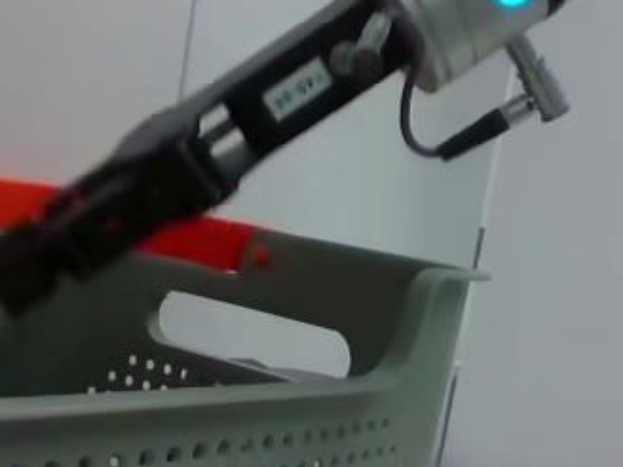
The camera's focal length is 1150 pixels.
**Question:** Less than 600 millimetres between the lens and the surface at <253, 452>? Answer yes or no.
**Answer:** Yes

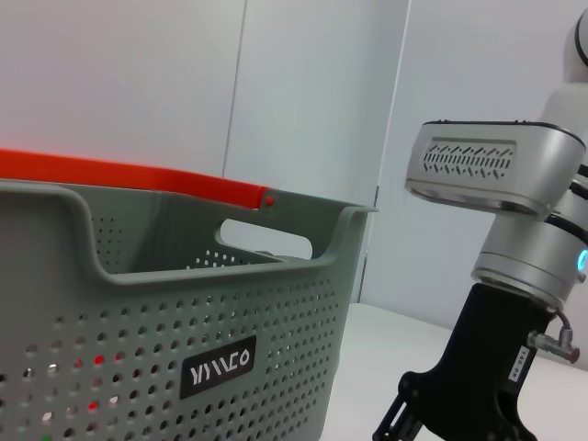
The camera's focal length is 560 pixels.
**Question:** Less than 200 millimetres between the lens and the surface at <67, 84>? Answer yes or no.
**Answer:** No

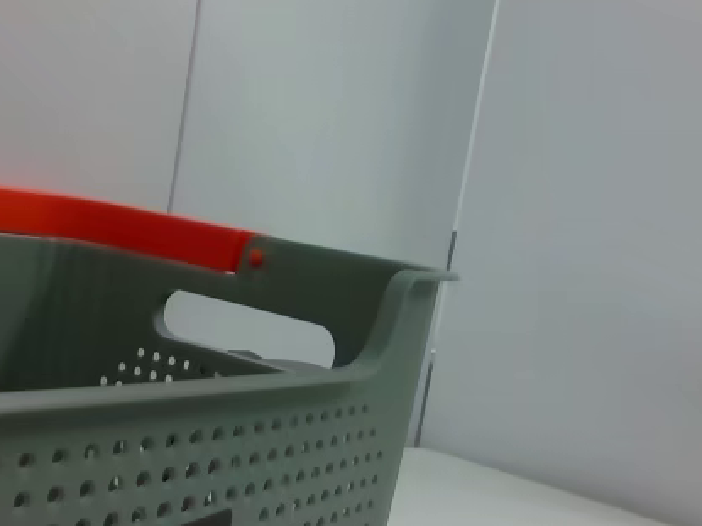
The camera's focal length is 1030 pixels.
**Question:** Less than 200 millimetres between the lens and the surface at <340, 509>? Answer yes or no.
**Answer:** No

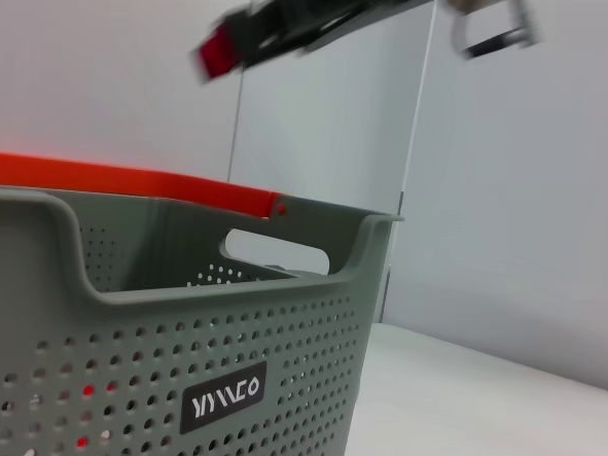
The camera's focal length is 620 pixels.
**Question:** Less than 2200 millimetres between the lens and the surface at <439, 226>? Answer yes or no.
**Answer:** Yes

